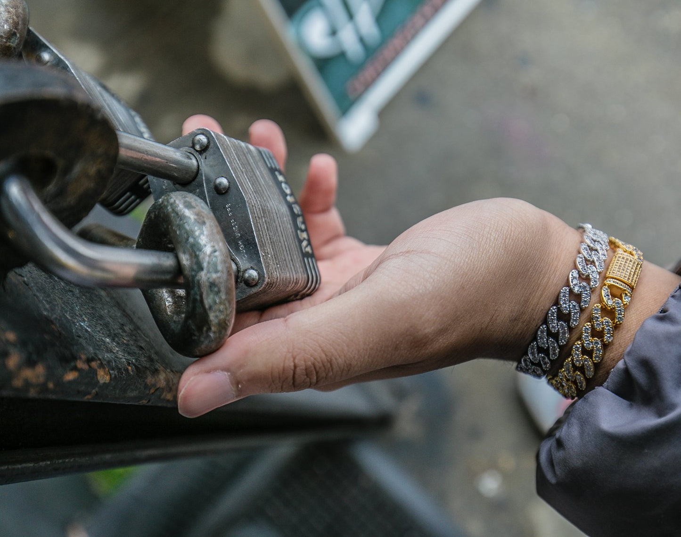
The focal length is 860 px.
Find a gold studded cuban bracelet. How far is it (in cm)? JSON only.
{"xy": [601, 320], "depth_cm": 29.9}
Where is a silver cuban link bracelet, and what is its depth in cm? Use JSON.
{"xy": [567, 305], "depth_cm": 30.5}
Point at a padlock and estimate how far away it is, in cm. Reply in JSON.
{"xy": [250, 217], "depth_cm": 27.0}
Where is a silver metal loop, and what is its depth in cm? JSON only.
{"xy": [200, 271], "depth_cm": 22.8}
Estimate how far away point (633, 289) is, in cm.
30.4
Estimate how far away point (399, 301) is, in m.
0.278
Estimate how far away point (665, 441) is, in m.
0.264
